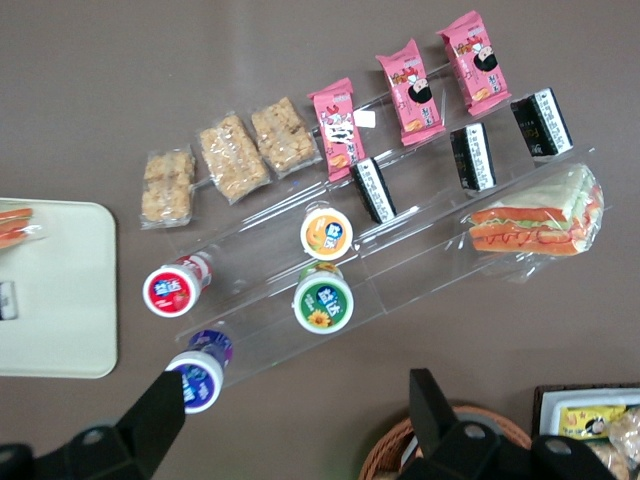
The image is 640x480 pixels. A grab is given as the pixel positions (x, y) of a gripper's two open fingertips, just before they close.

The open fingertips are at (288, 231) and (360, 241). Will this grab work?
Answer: Yes

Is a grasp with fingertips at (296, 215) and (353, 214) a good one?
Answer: Yes

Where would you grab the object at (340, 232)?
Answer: [[288, 232], [360, 240]]

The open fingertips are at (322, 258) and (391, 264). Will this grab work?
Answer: No

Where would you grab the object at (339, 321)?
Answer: [[284, 300], [359, 291]]

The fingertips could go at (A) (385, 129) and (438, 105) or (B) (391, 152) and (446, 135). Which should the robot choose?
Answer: A

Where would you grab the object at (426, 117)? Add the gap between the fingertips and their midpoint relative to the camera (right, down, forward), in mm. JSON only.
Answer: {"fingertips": [[375, 109], [436, 86]], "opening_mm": 88, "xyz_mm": [110, -192, 518]}

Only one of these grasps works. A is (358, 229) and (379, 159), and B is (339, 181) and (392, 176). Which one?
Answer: B

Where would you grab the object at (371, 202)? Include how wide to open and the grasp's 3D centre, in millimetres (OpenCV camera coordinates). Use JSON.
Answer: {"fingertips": [[351, 200], [390, 182]], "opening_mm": 51, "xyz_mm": [54, -58, 456]}

